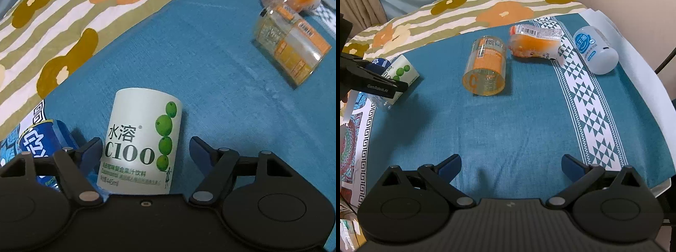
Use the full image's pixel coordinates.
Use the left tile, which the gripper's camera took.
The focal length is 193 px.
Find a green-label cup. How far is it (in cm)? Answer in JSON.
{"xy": [140, 141], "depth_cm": 13.4}
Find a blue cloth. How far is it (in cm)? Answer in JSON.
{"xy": [202, 72], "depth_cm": 20.7}
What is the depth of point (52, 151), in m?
0.157
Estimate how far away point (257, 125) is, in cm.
17.0
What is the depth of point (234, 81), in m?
0.193
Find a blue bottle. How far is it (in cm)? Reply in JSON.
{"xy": [38, 144], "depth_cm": 15.8}
